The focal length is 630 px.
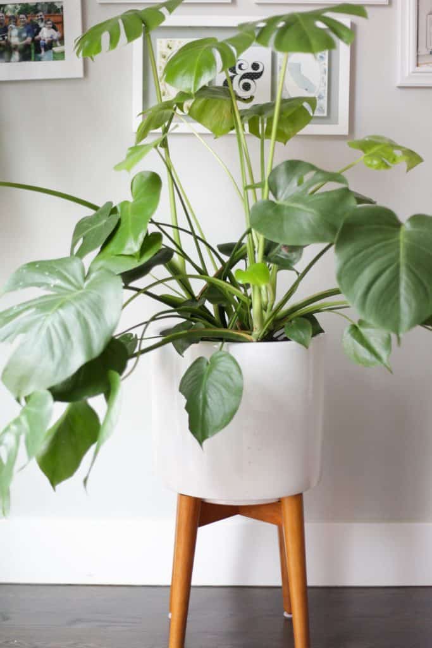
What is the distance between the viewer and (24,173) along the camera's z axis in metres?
1.46

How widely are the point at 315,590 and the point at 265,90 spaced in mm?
1146

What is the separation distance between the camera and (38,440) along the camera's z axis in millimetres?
750

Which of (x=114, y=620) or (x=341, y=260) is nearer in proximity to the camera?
(x=341, y=260)

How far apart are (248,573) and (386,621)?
0.32 metres

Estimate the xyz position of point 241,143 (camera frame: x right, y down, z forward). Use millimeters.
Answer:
(45, -318, 1108)

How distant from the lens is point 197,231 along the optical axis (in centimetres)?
145

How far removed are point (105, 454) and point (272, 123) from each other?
0.84 meters

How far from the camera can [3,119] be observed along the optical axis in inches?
57.1

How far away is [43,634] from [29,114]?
3.69ft

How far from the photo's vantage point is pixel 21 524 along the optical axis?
4.91ft

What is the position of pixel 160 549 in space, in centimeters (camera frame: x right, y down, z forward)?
(-13, 53, 148)

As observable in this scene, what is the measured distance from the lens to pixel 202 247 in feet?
4.81

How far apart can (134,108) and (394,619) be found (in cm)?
125

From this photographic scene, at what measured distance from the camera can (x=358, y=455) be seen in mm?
1483

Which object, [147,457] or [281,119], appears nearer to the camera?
[281,119]

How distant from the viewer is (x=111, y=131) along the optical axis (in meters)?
1.44

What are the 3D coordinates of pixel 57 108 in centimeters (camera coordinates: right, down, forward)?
(-36, -49, 144)

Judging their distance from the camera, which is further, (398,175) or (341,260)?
(398,175)

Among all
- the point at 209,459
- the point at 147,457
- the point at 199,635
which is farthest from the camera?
the point at 147,457

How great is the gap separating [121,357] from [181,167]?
2.36 ft

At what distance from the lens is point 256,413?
40.0 inches

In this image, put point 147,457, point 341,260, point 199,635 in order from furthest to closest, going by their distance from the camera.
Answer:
1. point 147,457
2. point 199,635
3. point 341,260
